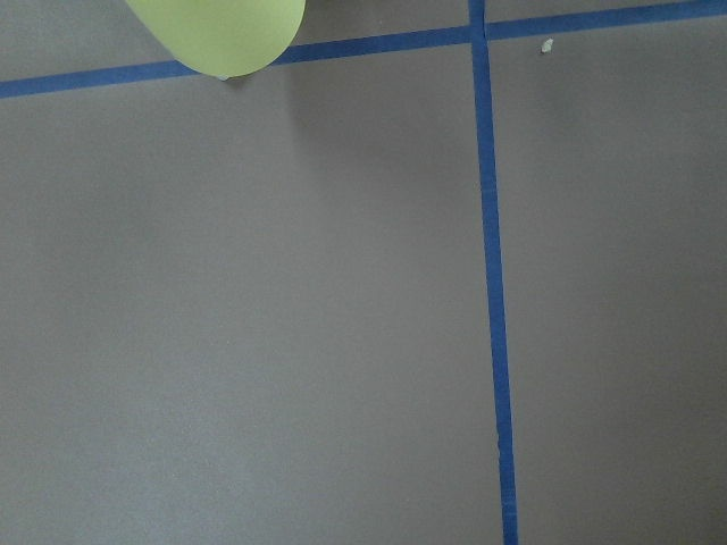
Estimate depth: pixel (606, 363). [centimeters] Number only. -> 33.6
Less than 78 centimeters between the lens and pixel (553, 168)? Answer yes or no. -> Yes.
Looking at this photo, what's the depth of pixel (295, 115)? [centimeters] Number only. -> 32.4
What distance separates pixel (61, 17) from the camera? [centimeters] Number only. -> 32.3
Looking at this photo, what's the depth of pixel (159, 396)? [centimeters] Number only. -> 35.5
